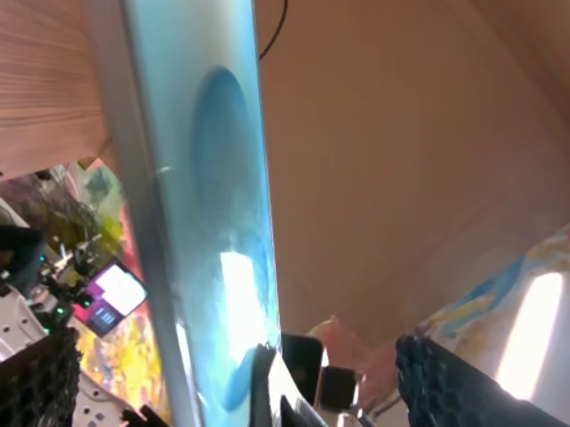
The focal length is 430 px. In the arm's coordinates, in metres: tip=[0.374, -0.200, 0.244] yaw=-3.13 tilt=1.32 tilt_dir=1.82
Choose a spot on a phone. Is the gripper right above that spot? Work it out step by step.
Phone: pixel (201, 192)
Going straight down, the gripper lands at: (203, 314)
Offset right in the image ≈ 0.018 m
Offset up in the image ≈ 0.001 m
Image right, in the arm's axes = (cos(yaw), sin(yaw)) = (cos(-3.13), sin(-3.13)) = (-1.000, -0.012)
Image up, in the arm's axes = (-sin(yaw), cos(yaw)) = (0.012, -1.000)
Move = offset right × image right + offset up × image up = 0.018 × (-1.000, -0.012) + 0.001 × (0.012, -1.000) = (-0.018, -0.001) m
Goal = tip + move = (0.374, -0.200) + (-0.018, -0.001) = (0.356, -0.201) m
Distance to move = √((-0.018)² + (-0.001)²) = 0.018 m
Lined up (within 0.02 m)? 0.018 < 0.02, so yes
